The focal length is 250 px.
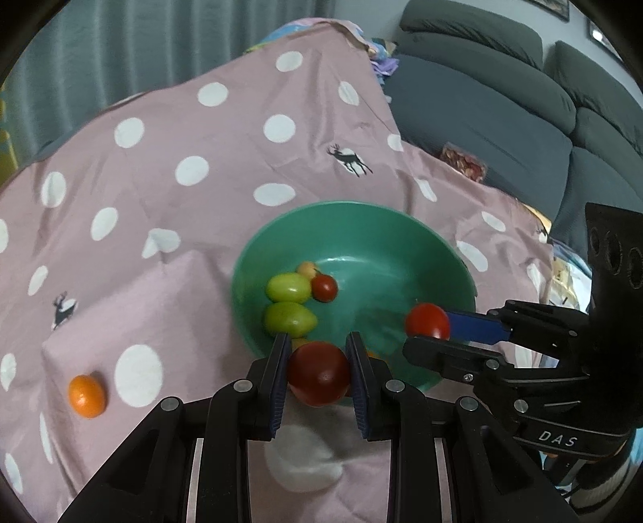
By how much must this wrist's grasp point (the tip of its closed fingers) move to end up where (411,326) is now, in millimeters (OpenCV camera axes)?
(52, -6, 0)

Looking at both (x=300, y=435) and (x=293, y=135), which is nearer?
(x=300, y=435)

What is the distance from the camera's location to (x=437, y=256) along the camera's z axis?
0.769ft

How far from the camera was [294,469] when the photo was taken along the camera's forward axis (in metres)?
0.148

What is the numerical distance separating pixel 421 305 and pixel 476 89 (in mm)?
795

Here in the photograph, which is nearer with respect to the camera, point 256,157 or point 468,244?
point 468,244

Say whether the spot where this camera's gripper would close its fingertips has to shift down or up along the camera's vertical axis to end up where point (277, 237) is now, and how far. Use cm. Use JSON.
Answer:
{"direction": "up", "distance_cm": 7.2}

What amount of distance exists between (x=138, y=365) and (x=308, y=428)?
192mm

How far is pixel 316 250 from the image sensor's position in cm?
28.0

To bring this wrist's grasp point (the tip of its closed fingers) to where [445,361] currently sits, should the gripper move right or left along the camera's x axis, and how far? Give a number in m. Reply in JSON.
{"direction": "right", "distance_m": 0.062}

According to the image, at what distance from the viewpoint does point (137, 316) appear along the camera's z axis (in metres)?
0.224

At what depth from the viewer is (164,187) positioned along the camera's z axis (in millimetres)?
379

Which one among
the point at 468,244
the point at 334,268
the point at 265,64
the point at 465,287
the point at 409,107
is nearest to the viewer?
the point at 465,287

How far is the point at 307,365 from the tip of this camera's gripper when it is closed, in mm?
31

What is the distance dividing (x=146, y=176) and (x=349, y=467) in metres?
0.535

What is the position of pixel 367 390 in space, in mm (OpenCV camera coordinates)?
(16, 40, 78)

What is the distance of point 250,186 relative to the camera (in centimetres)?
40.3

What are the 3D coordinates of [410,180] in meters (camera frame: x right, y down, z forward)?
(0.190, -0.196, 0.466)

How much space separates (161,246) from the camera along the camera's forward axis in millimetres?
281

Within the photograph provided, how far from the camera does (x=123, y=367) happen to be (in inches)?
7.66

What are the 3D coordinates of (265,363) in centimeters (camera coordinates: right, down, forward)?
(-2.2, 3.6, 9.6)

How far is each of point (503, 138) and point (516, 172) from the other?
10.3 cm

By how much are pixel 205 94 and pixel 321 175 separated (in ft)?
1.081

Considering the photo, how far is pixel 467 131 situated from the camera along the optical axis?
0.487 meters

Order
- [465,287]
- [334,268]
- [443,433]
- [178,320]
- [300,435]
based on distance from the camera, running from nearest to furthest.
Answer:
[443,433]
[300,435]
[465,287]
[178,320]
[334,268]

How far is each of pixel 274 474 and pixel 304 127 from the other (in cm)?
57.1

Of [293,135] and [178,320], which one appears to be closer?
[178,320]
